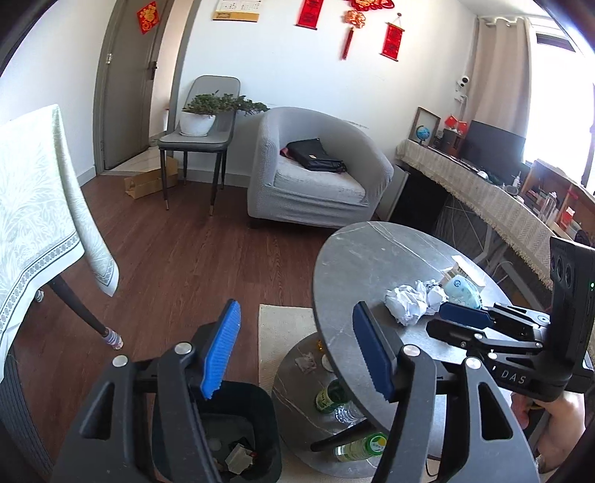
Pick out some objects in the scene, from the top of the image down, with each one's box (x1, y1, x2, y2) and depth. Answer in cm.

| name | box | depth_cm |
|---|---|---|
| gray chair | [157, 75, 240, 215] | 112.1 |
| potted green plant | [180, 91, 268, 137] | 104.3 |
| gray chair | [248, 107, 393, 227] | 107.0 |
| small blue globe | [416, 126, 431, 141] | 140.5 |
| black leather bag | [287, 138, 347, 173] | 125.8 |
| cardboard box | [124, 157, 178, 199] | 127.8 |
| cardboard box | [440, 255, 486, 292] | 28.8 |
| crumpled white paper | [385, 280, 448, 325] | 23.5 |
| green plastic bottle | [315, 379, 349, 414] | 40.6 |
| black trash bin | [152, 381, 282, 483] | 48.5 |

